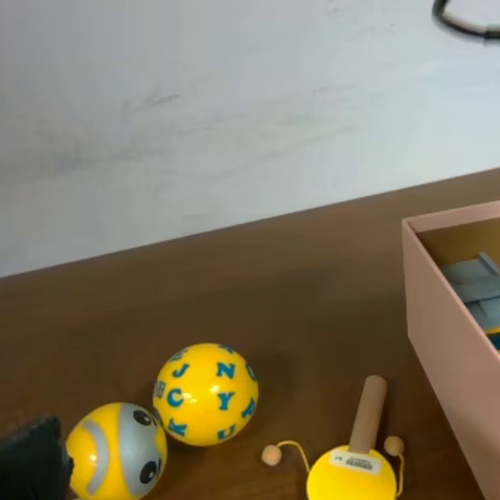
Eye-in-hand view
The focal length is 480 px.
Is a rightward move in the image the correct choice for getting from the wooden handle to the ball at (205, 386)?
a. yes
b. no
b
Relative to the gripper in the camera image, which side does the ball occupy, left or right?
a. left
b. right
a
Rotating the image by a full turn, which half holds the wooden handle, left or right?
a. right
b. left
a
